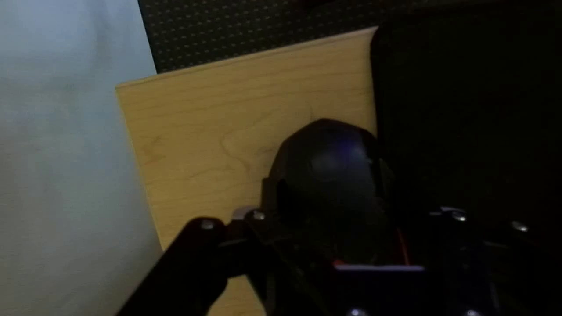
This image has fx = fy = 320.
Which one is closer up, the mouse at (329, 171) or the counter at (197, 127)? Reply in plain English. -> Looks like the mouse.
Find the depth of pixel (171, 125). Measure in inches. Reply in plain English. -> About 7.1 inches from the camera.
For this image, is the camera closer to pixel (389, 134) or not, when compared with pixel (78, 212)? (Y/N) -> Y
the camera and pixel (253, 151) more than 4 inches apart? (Y/N) -> Y
For this image, determine the depth of the mat at (461, 110). Measure in inches. Reply in plain English. -> Its depth is about 6.2 inches.
What is the depth value of pixel (160, 236) in inches? Reply in plain English. -> About 7.9 inches.
